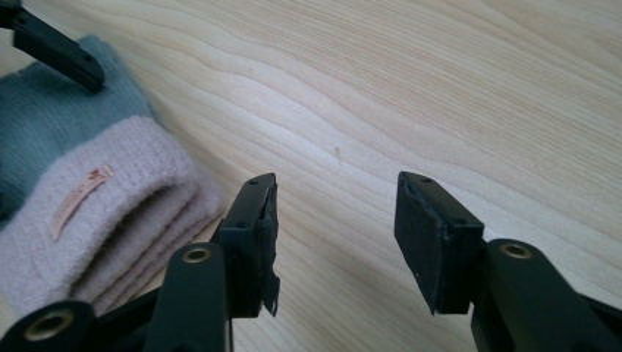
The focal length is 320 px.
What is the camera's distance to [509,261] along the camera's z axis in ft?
0.212

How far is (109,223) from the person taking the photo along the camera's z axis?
11.2 cm

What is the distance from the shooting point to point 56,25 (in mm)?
223

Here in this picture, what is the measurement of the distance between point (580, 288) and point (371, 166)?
97mm

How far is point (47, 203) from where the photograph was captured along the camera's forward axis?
0.406 ft

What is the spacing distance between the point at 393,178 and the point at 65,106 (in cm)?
18.1

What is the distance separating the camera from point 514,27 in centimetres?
18.4

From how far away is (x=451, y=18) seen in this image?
7.52 inches

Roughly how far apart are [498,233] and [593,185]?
0.051 meters

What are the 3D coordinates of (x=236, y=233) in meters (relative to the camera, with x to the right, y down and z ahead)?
(-0.016, 0.013, 0.071)

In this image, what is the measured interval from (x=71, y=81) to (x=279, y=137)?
12.6 centimetres

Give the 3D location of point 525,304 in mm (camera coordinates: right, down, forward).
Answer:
(37, 22, 54)

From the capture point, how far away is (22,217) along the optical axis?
125mm

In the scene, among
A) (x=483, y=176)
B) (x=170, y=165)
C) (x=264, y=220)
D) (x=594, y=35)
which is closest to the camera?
(x=264, y=220)

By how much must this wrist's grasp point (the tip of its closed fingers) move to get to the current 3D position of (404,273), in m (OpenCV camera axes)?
(0.031, 0.033, 0.023)

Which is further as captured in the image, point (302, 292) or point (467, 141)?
point (467, 141)

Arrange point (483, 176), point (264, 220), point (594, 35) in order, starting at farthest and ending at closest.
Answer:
point (594, 35) → point (483, 176) → point (264, 220)

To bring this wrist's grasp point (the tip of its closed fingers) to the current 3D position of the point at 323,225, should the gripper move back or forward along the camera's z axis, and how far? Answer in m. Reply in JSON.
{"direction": "forward", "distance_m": 0.034}

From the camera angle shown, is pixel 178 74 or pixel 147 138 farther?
pixel 178 74

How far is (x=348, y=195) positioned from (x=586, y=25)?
0.557 ft

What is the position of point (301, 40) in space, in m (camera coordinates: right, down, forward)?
(-0.005, -0.084, 0.194)

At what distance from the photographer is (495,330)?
64mm

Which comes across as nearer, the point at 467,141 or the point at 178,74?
the point at 467,141

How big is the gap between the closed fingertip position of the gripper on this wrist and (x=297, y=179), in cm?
4.8

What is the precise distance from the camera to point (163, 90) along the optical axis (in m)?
0.188

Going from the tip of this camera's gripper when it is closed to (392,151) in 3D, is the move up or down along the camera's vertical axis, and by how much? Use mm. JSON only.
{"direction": "up", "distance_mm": 21}

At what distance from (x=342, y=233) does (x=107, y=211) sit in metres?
0.093
